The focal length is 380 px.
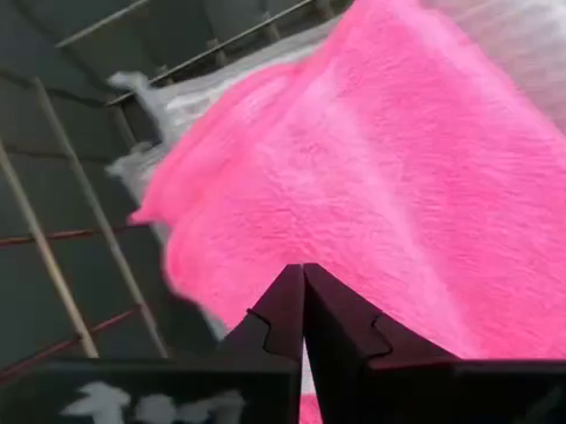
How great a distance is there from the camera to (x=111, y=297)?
16.3cm

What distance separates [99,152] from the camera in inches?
6.61

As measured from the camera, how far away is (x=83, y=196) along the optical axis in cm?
16.6

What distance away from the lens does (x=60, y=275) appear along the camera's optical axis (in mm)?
163

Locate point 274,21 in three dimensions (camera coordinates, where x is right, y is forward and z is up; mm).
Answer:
(-4, 178, 88)

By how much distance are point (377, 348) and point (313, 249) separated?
0.214ft

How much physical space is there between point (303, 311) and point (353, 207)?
0.195ft

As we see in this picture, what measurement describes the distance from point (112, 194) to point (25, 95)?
0.061 metres

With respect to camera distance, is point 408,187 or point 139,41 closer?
point 408,187

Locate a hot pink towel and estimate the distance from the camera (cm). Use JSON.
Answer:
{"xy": [392, 201], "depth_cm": 13.3}

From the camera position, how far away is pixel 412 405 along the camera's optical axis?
4.4cm

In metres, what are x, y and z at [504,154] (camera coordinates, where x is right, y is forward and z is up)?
(0.076, 0.135, 0.020)

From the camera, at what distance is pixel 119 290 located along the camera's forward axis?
0.537 feet

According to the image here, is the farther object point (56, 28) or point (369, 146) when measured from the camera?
point (56, 28)

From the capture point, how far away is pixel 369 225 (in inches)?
5.09

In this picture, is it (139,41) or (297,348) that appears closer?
(297,348)

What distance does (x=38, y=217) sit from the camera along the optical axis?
0.537 ft

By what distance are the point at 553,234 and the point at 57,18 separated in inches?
8.81
